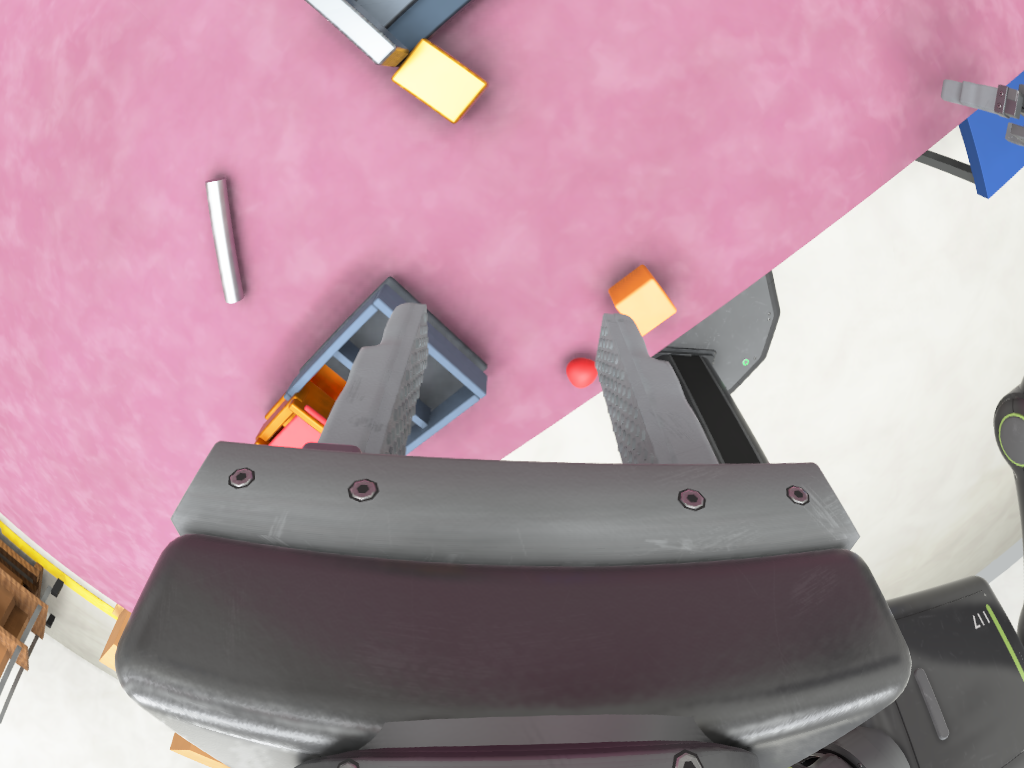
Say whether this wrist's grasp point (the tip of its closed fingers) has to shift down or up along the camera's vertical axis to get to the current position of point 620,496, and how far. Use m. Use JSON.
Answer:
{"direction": "down", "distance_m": 0.034}

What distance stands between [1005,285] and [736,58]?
2.077 m

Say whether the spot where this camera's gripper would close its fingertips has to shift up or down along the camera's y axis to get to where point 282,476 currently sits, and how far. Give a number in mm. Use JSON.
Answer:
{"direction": "down", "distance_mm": 31}

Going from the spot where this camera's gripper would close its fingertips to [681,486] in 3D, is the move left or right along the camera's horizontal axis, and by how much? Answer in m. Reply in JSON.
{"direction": "right", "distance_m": 0.027}

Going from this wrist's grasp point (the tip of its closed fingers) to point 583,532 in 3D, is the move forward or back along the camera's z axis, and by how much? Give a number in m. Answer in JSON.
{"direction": "back", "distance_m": 0.096}

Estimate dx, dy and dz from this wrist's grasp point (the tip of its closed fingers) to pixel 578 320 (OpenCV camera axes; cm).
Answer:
(6.2, -4.4, 30.0)

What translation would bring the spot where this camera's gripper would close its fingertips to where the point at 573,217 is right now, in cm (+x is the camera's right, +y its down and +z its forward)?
(5.2, -12.6, 24.4)

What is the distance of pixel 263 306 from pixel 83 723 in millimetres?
6742

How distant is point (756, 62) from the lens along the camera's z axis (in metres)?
0.322

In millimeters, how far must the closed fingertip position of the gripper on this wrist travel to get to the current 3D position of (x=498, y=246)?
279

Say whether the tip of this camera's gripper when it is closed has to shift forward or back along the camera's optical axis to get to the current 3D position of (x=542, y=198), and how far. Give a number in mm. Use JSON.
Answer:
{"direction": "forward", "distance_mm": 235}

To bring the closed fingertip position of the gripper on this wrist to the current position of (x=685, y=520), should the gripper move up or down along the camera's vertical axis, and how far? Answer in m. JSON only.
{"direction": "down", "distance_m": 0.037}

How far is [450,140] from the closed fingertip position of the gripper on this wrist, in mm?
279

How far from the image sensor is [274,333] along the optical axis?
1.526ft

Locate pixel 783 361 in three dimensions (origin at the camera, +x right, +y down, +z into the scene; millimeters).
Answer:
(910, -75, 1492)

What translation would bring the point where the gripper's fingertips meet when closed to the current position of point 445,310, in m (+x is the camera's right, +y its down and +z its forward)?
(-0.062, -0.052, 0.293)

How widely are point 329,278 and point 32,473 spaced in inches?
31.02

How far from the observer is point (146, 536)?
0.676m

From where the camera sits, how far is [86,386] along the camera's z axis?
1.634 ft

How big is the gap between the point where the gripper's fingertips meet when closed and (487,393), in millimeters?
349
